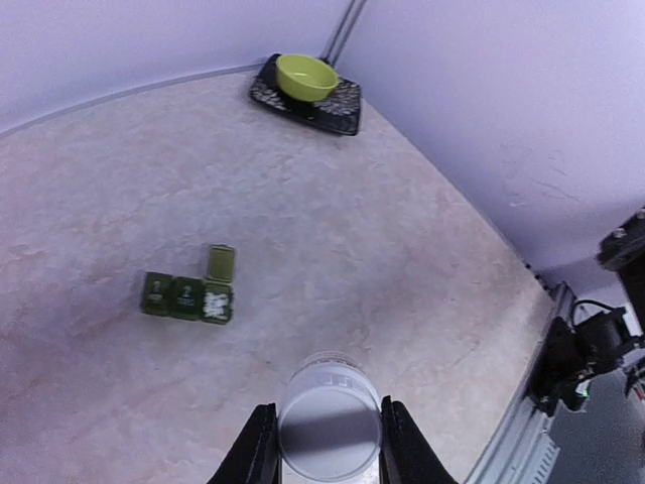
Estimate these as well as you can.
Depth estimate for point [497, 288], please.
~0.528 m.
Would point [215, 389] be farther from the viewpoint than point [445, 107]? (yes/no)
No.
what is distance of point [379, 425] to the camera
~0.083 m.
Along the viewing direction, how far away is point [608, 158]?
~0.478 m.
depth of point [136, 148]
~0.418 m.
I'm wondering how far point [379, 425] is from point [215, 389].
~0.262 m.
